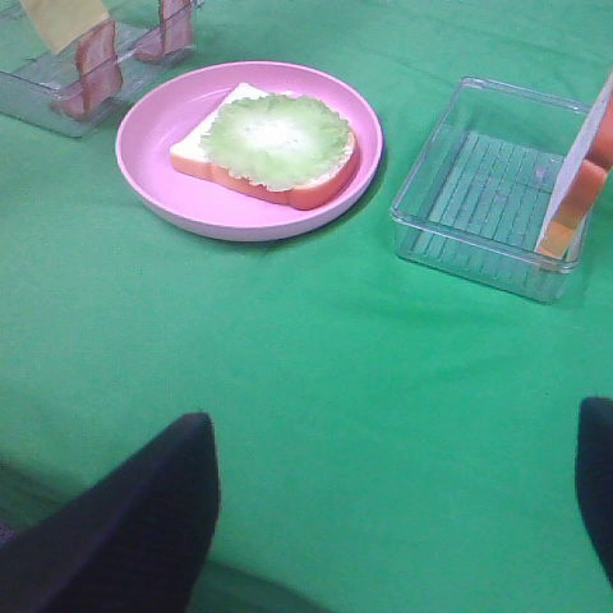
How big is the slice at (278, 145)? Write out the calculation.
Actual span ≈ 13.3 cm
Opposite edges: (202, 120), (354, 171)
Span in the image = √((354 − 202)² + (171 − 120)²) = 160 px
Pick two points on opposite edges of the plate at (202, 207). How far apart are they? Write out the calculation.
Actual span ≈ 20.2 cm
Opposite edges: (116, 151), (381, 151)
Span in the image = 381 − 116 = 265 px
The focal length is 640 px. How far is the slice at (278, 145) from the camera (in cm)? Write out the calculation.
Distance = focal length × actual span ÷ span in the image = 640 × 13.3 ÷ 160 = 53.2 cm
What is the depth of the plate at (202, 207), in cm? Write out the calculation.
Distance = focal length × actual span ÷ span in the image = 640 × 20.2 ÷ 265 = 48.8 cm
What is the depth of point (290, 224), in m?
0.457
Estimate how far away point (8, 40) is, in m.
0.620
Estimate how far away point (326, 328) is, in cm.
42.5
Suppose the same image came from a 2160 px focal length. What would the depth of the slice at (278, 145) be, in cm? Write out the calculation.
Distance = focal length × actual span ÷ span in the image = 2160 × 13.3 ÷ 160 = 179.6 cm
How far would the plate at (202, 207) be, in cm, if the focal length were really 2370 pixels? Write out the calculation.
Distance = focal length × actual span ÷ span in the image = 2370 × 20.2 ÷ 265 = 180.7 cm
